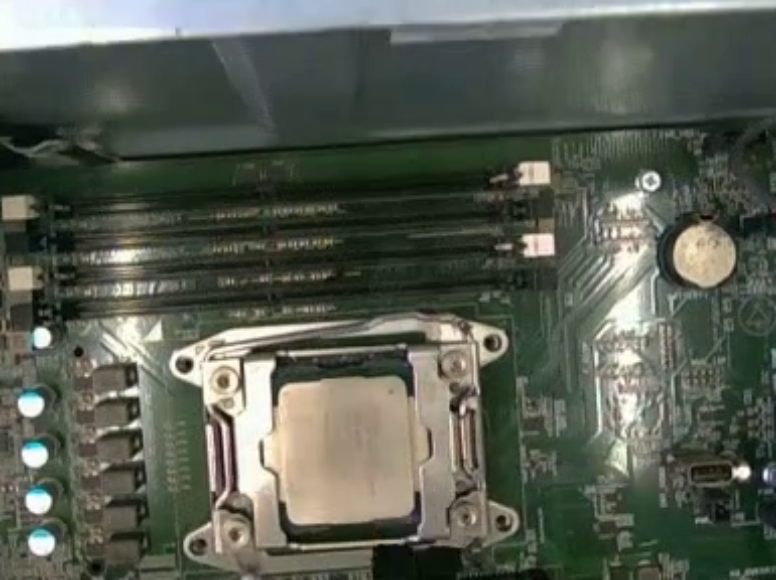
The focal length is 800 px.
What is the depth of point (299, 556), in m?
0.244
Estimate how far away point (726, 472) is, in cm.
23.7
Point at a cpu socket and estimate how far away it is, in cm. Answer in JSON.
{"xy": [341, 438], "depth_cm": 23.7}
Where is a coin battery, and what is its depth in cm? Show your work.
Pixel: (702, 252)
Endpoints: (658, 251), (738, 251)
Apparent span = 738 - 658 = 80 px
Real span ~ 2.4 cm
Distance = focal length * real span / apparent span = 800 * 2.4 / 80 = 24.0 cm
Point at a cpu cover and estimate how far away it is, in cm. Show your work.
Pixel: (228, 450)
Endpoints: (208, 455), (483, 431)
Apparent span = sqrt((483 - 208)**2 + (455 - 431)**2) = 276 px
Real span ~ 8.3 cm
Distance = focal length * real span / apparent span = 800 * 8.3 / 276 = 24.1 cm
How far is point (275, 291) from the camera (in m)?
0.242
